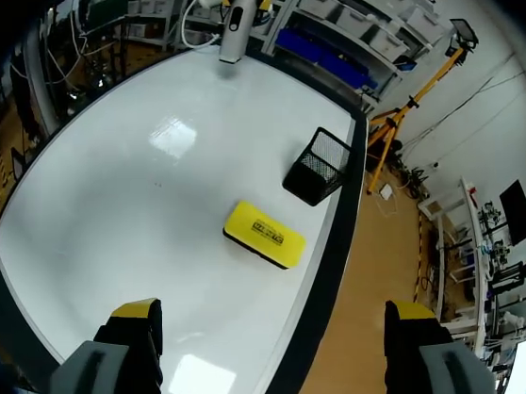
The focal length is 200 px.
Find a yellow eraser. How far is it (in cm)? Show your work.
Position in the image: (253, 229)
Edges: (230, 215), (300, 256)
Span in pixels = √((300 − 230)² + (256 − 215)²) = 81 px
True span ≈ 11.2 cm
Distance = focal length × true span ÷ span in pixels = 200 × 11.2 ÷ 81 = 27.7 cm
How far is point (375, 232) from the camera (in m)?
1.551
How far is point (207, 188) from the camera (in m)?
0.287
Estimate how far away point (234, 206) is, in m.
0.291
